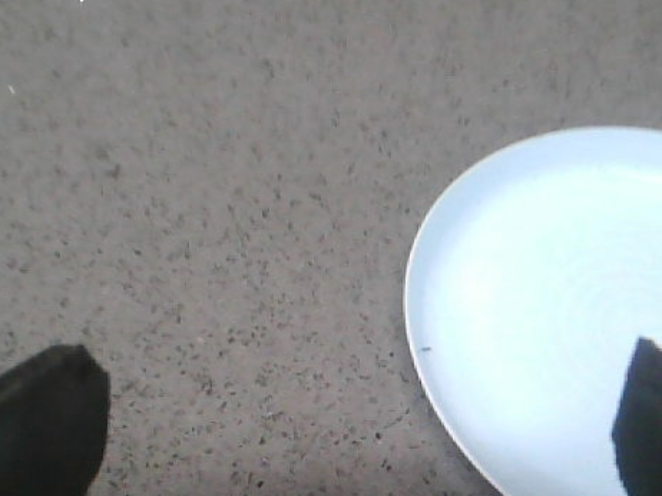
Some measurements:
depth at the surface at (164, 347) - 0.275 m
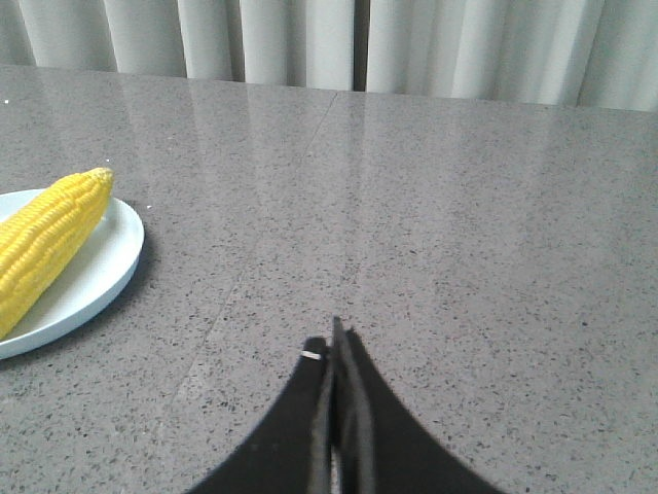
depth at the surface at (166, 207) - 0.446 m
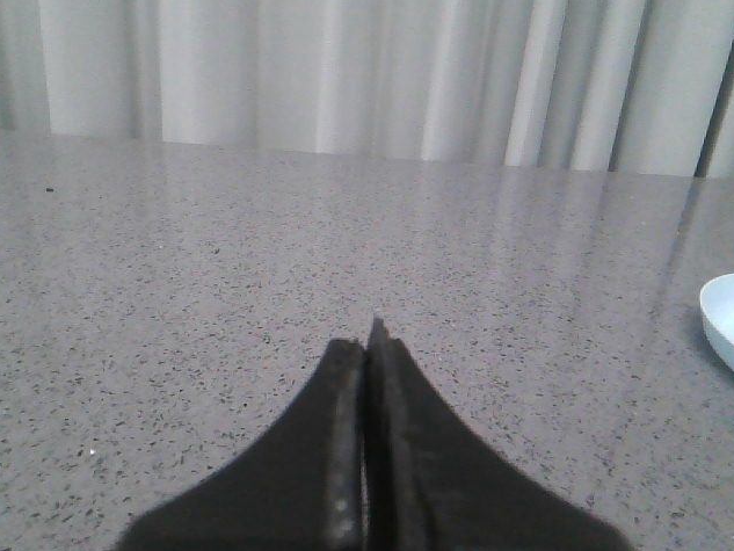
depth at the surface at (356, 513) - 0.066 m
